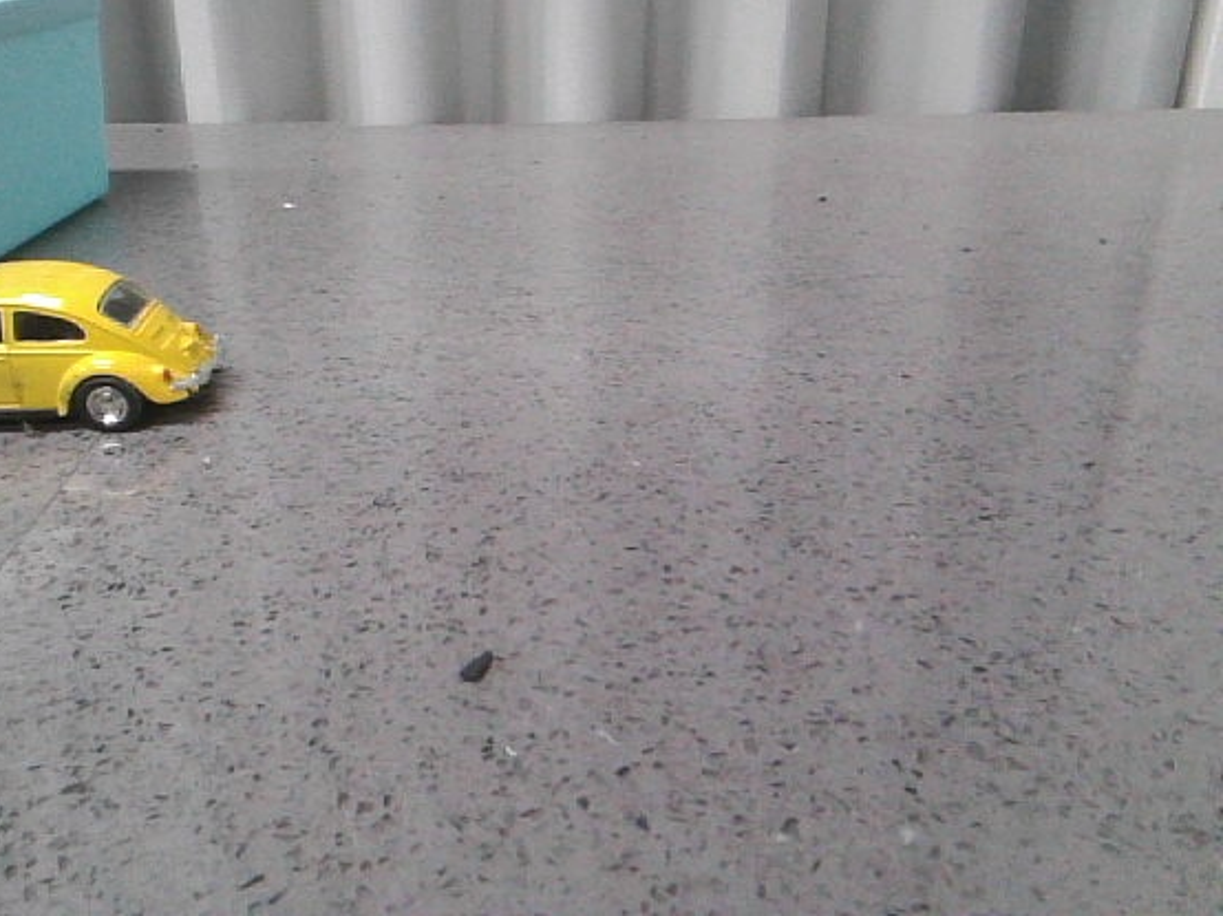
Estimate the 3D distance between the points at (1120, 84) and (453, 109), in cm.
44.2
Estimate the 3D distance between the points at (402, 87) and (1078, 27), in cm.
46.0
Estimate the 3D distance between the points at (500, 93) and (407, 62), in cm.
10.5
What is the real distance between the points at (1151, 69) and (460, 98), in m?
0.456
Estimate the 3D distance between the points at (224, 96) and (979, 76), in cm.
49.8
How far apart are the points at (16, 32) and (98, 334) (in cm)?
21.2
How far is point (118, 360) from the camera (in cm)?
30.2
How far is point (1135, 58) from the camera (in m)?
0.703
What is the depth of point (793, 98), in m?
0.723
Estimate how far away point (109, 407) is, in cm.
30.5
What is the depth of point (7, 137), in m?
0.449
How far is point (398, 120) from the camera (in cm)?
72.0
